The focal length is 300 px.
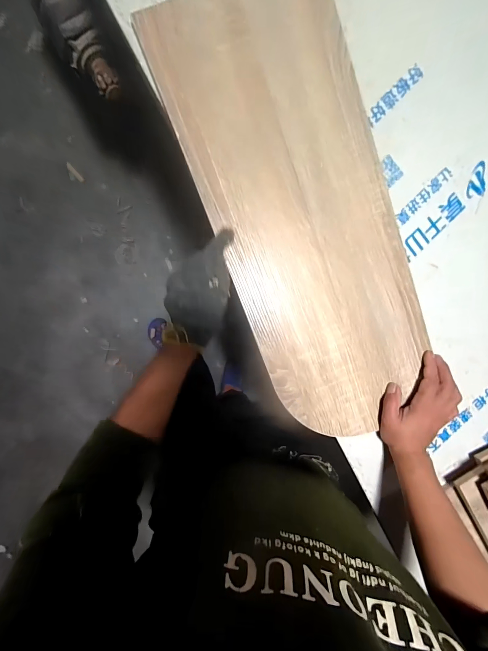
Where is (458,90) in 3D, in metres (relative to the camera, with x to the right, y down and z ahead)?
(0.288, -0.305, 0.441)

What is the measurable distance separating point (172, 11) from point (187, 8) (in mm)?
18

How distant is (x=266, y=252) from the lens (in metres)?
0.41

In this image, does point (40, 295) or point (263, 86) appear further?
point (40, 295)

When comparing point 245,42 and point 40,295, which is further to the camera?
point 40,295

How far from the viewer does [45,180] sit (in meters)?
1.15

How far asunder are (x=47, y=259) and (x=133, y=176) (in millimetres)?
447

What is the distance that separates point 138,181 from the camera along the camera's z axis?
118.1 centimetres

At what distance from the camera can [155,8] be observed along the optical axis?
1.279 feet

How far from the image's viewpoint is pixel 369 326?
41.9 centimetres

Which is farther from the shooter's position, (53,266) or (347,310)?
(53,266)

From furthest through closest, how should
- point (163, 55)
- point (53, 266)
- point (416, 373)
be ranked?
point (53, 266) → point (416, 373) → point (163, 55)

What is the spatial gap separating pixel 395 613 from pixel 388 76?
1.902ft

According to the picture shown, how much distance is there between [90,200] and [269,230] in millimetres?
1012

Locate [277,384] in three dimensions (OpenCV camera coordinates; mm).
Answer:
(48, 87, 406)

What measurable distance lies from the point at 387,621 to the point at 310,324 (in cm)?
30.8

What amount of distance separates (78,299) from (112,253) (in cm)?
22.9

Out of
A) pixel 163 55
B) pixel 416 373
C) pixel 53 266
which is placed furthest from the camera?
pixel 53 266

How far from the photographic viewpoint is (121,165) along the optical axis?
1.19 meters

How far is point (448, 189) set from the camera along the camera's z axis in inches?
17.28

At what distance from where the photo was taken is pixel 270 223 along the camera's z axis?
15.96 inches

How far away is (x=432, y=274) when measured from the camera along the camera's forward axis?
1.440 feet

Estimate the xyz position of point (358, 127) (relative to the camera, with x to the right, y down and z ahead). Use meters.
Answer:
(0.147, -0.245, 0.414)
